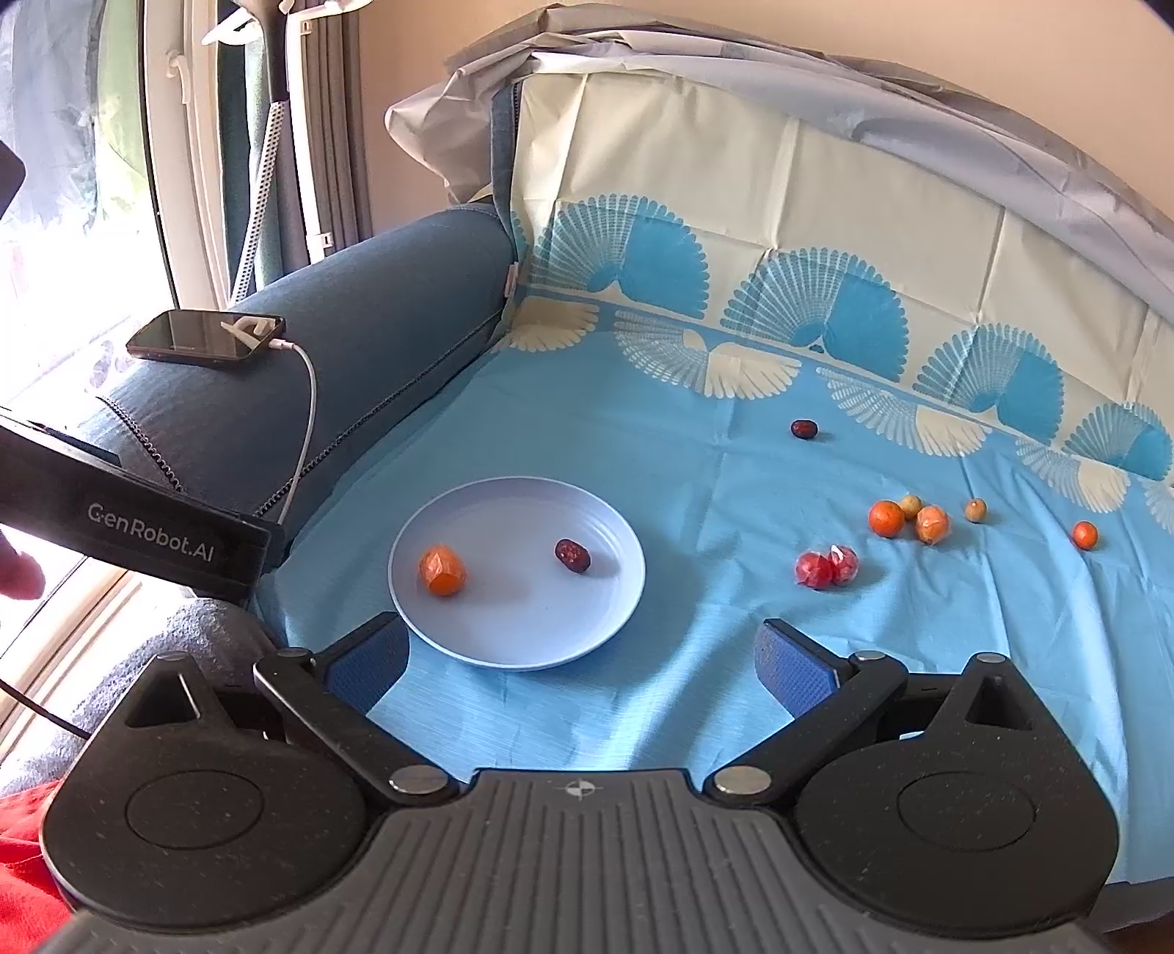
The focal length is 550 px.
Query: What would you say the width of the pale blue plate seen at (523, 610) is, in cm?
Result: about 19.7 centimeters
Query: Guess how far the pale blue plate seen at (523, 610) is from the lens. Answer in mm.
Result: about 405 millimeters
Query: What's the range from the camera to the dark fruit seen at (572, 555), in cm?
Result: about 43.1 centimeters
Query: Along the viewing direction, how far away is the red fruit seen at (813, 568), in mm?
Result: about 431 millimeters
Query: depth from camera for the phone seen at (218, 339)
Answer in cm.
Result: about 38.9 centimeters
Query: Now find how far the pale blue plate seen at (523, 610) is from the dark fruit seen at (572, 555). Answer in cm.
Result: about 6.0 centimeters
